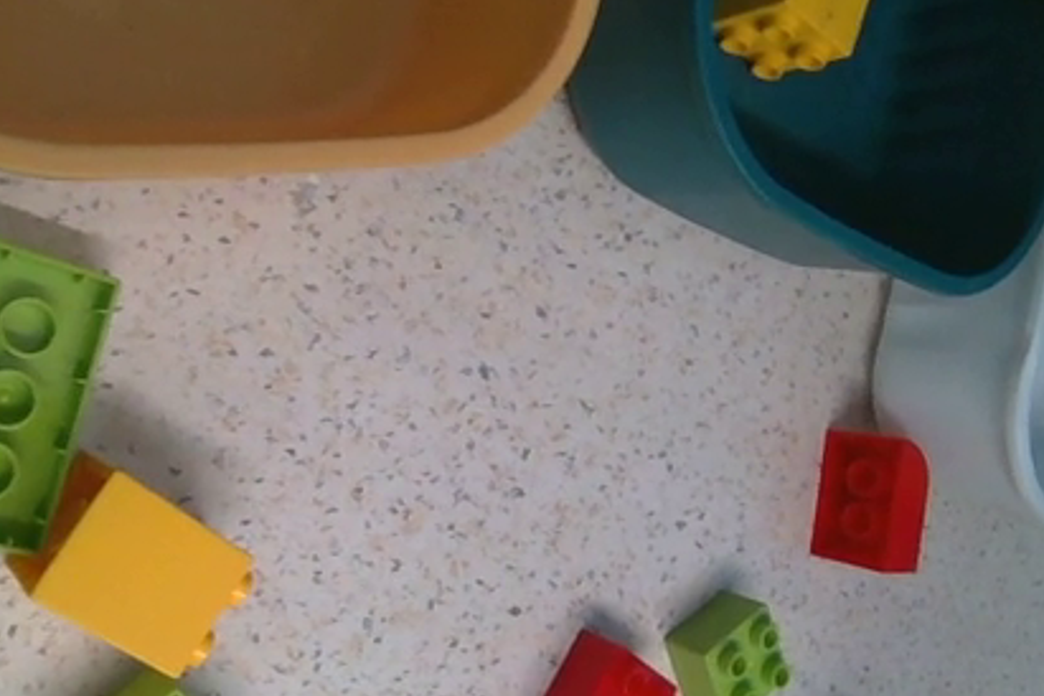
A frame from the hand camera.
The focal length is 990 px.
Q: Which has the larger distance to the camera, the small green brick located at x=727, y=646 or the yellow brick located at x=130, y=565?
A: The small green brick
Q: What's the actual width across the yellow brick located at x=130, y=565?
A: About 4.1 cm
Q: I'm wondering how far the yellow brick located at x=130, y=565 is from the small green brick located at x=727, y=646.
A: About 20.5 cm
